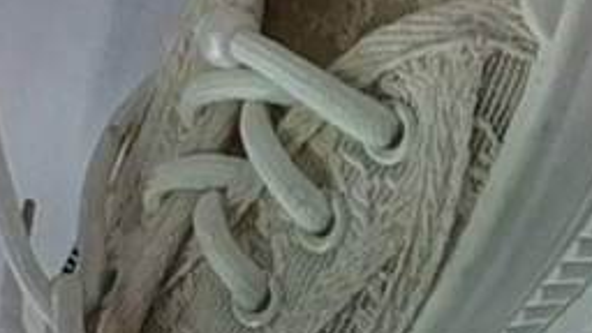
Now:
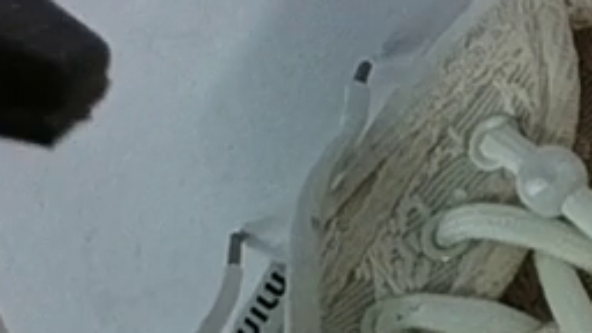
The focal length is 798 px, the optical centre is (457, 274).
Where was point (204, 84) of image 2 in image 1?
hidden
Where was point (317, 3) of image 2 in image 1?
hidden
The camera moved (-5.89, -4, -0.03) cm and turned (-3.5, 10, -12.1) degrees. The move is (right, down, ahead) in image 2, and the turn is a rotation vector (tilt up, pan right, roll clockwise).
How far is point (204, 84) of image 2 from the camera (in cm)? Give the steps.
In image 1: hidden, so can't triangulate
Depth ≈ 21.7 cm
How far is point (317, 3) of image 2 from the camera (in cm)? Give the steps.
In image 1: hidden, so can't triangulate
Depth ≈ 19.8 cm
